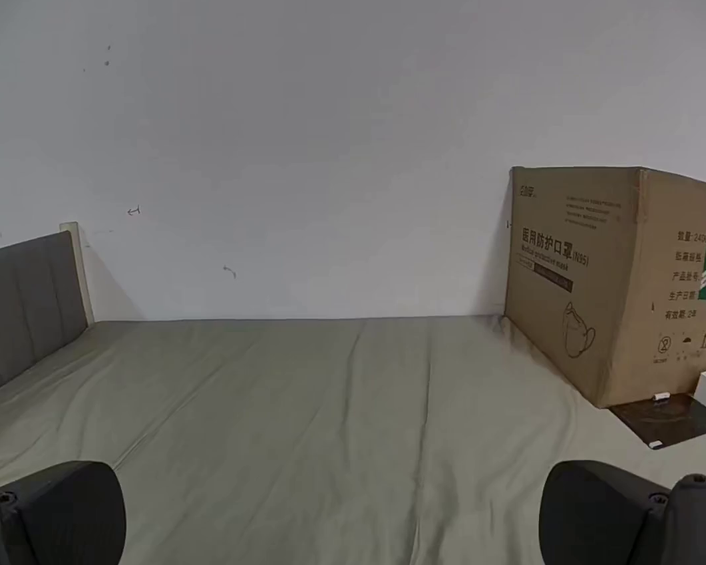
Q: Given the point at (616, 384) and the point at (397, 241), return the one closer to the camera.
A: The point at (616, 384).
Q: Depth of the point at (184, 315) from the viewer?
A: 122 cm.
Q: Measure the straight-line distance from the point at (616, 384) to the point at (184, 315).
A: 127 cm.
